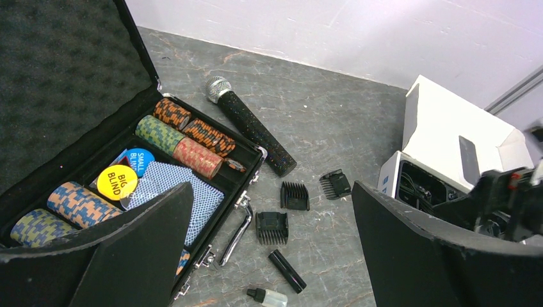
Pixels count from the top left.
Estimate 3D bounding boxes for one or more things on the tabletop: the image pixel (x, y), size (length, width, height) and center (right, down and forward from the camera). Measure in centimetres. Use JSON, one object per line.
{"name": "black clipper guard comb", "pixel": [271, 228], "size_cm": [5.1, 4.7, 1.7], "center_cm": [-0.1, 11.5, 42.3]}
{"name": "black microphone", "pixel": [219, 91], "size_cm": [22.2, 3.6, 4.4], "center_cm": [-4.4, -4.5, 50.2]}

